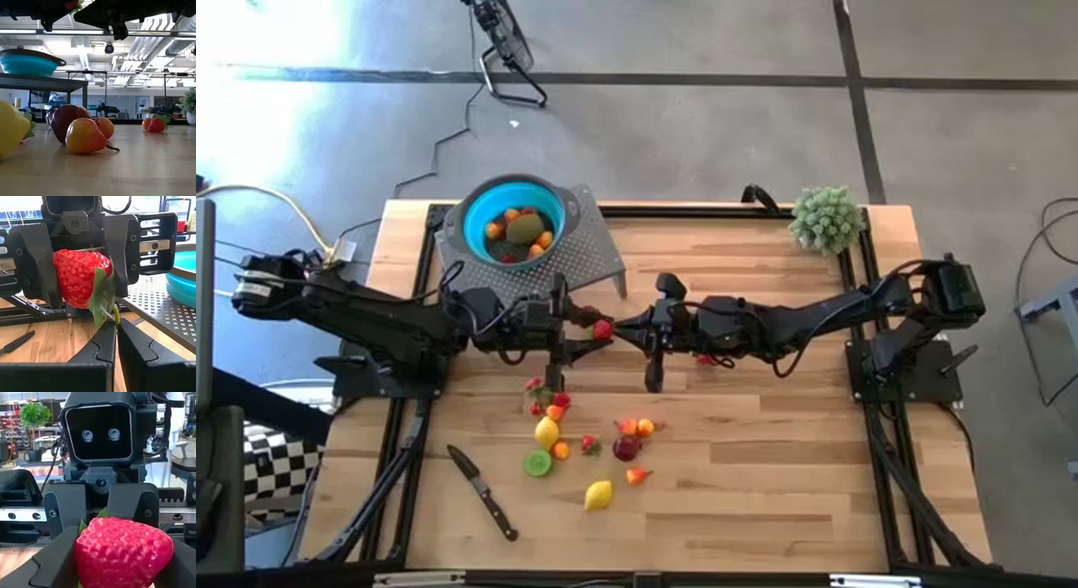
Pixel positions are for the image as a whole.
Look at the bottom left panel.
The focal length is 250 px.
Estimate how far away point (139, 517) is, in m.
0.153
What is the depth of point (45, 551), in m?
0.082
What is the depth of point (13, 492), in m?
0.184
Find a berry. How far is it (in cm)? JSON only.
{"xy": [122, 557], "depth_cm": 8.0}
